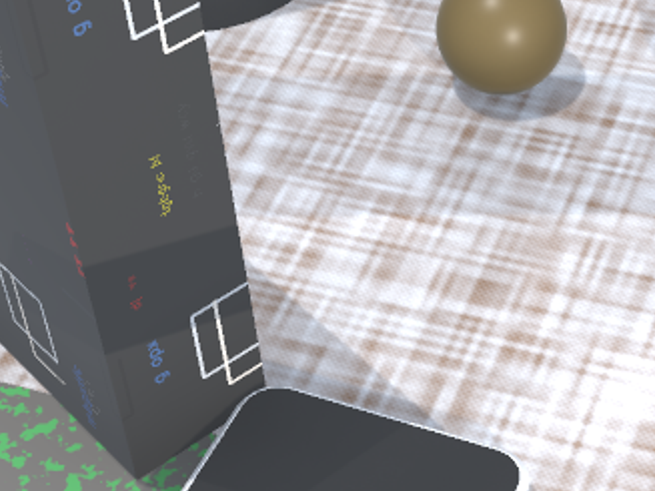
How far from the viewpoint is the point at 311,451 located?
43.5cm

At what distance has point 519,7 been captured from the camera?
504mm

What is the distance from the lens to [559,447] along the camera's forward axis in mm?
439

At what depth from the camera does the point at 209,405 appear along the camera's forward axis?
1.462ft

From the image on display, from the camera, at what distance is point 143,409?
43.2 centimetres

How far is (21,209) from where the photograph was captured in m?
0.41

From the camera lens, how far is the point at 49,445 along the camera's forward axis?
0.46 meters

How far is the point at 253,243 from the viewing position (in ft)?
1.63

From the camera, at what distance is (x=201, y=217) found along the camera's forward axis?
411 mm
